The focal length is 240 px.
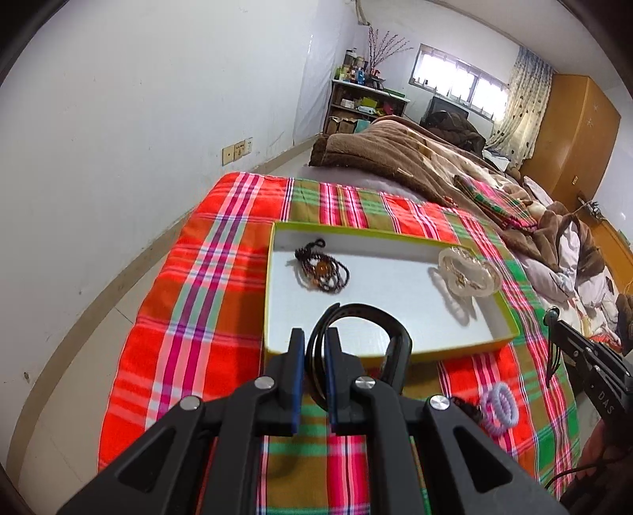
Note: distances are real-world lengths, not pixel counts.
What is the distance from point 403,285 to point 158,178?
2.787 ft

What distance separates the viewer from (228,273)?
234 mm

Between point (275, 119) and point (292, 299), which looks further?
point (275, 119)

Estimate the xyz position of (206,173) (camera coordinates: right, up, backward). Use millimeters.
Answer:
(-469, 439, -935)

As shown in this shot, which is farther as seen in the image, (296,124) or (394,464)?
(296,124)

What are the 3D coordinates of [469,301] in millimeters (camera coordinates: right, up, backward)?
(202, -36, -265)

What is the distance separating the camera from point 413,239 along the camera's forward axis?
0.930 feet

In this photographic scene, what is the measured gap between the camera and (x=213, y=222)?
0.283 meters

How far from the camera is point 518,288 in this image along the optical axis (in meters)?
0.311

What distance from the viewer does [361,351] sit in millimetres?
199

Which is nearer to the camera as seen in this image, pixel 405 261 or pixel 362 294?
pixel 362 294

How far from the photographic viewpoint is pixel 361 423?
0.062 metres

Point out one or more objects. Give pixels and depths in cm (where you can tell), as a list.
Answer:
- lilac coil tie (499, 408)
- black band (356, 312)
- beaded bracelet (322, 271)
- plaid cloth (190, 317): 19.1 cm
- shallow white tray (379, 297): 24.5 cm

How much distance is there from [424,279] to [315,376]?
220 millimetres

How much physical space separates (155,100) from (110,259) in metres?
0.537

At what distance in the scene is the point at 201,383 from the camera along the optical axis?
15.7 cm

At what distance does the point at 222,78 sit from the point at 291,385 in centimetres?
108.9

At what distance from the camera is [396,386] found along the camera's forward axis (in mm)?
102
